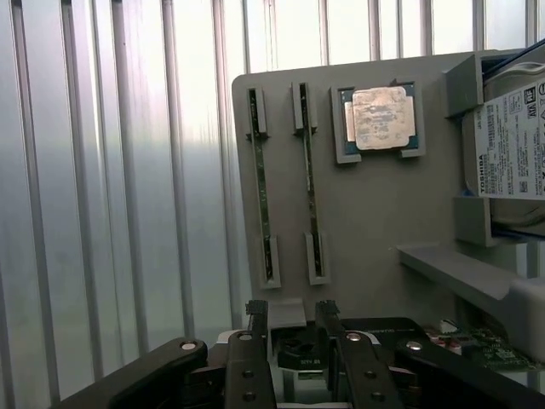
Tell me how far it is between the silver processor chip near (381, 118) and the hard drive near (511, 145).
8.1 cm

How far apart, point to point, are point (233, 129) and point (536, 314)?
21.8 cm

How far into the scene is the silver processor chip near (381, 118), counting from the camera?
23.9 cm

Is the separation between point (516, 112) and the camera under 40 cm?
Yes

Find the depth of point (53, 275).
27.7 cm

What's the distance to the hard drive near (511, 145) from the camera position?
19.4 cm

